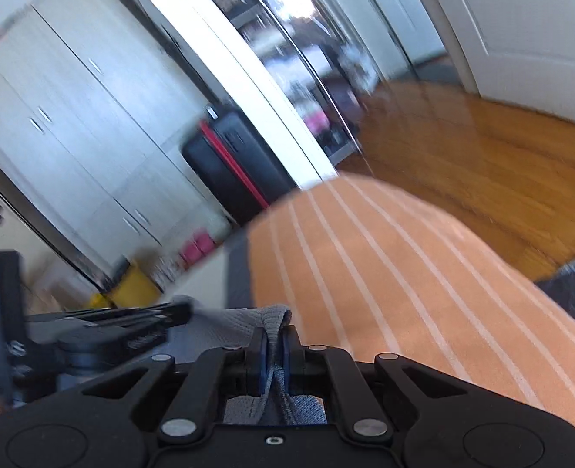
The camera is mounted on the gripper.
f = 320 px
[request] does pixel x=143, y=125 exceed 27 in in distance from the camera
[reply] Yes
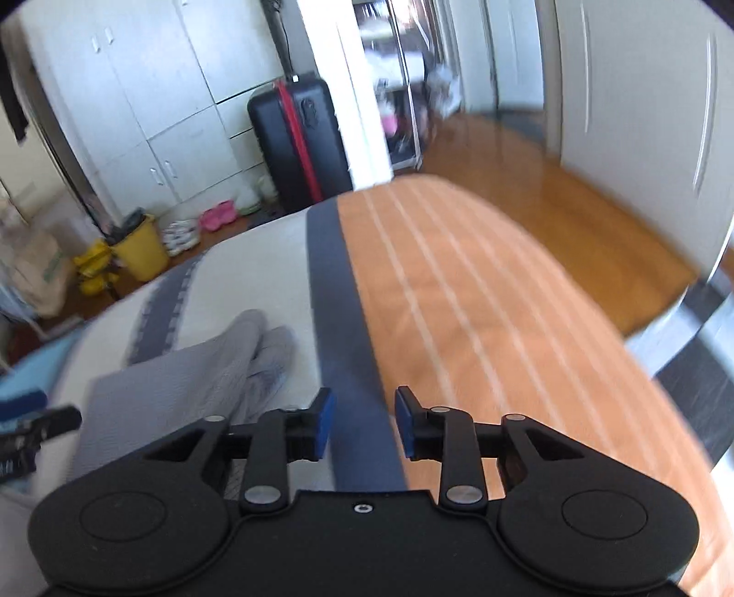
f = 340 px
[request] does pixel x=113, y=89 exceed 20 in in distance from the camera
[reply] Yes
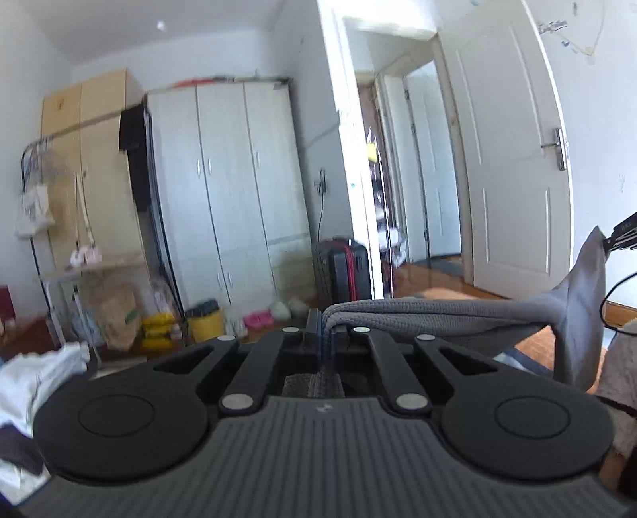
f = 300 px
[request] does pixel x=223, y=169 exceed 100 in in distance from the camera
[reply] No
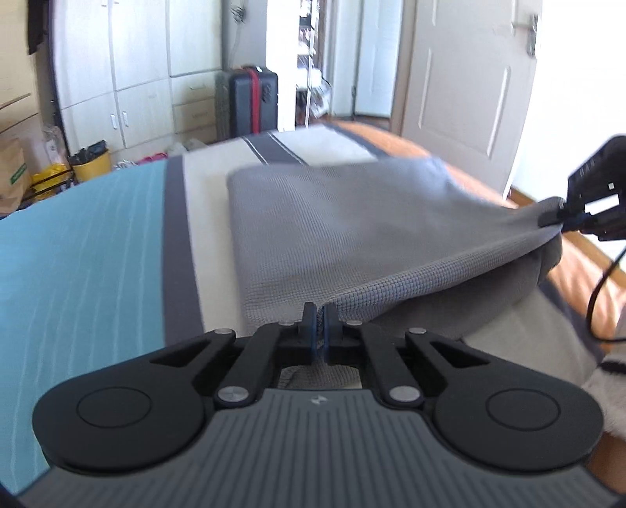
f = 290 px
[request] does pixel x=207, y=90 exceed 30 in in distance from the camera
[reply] Yes
